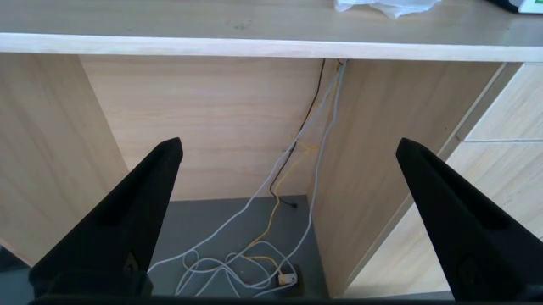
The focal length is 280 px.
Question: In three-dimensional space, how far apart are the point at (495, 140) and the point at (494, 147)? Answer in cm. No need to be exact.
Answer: It comes to 2 cm.

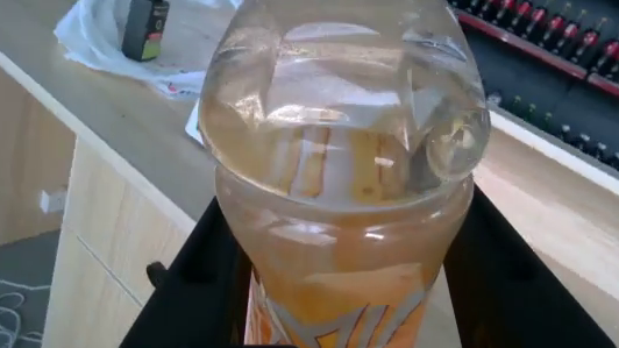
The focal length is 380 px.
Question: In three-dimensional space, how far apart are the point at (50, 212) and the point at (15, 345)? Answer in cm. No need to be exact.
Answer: It comes to 49 cm.

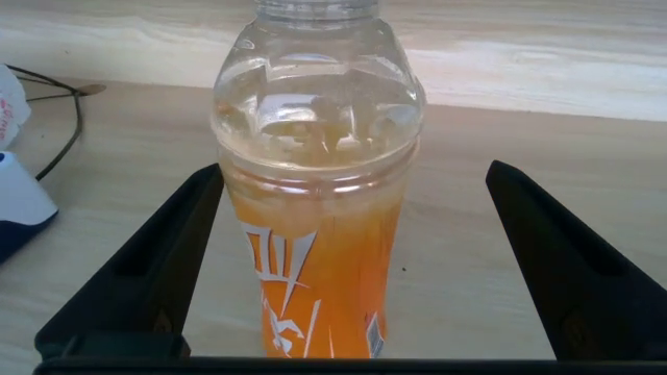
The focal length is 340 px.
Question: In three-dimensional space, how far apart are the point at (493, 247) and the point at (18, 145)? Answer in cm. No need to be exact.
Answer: It comes to 53 cm.

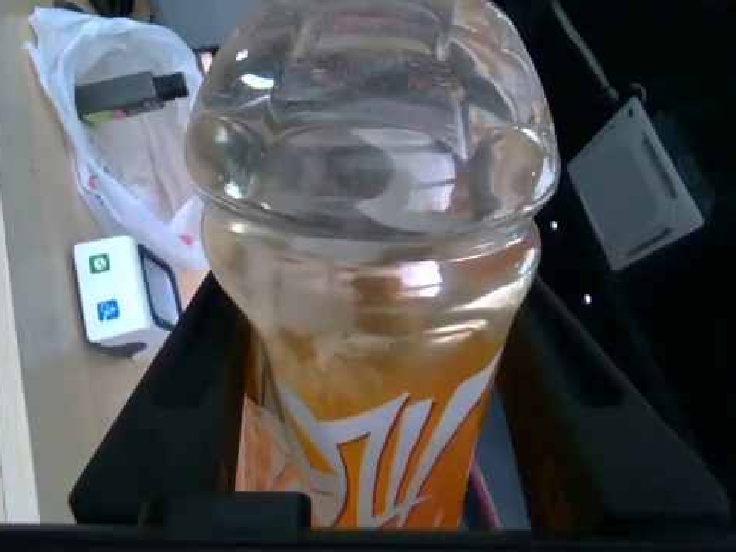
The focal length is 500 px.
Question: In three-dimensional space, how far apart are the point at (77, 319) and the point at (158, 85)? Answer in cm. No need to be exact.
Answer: It comes to 34 cm.

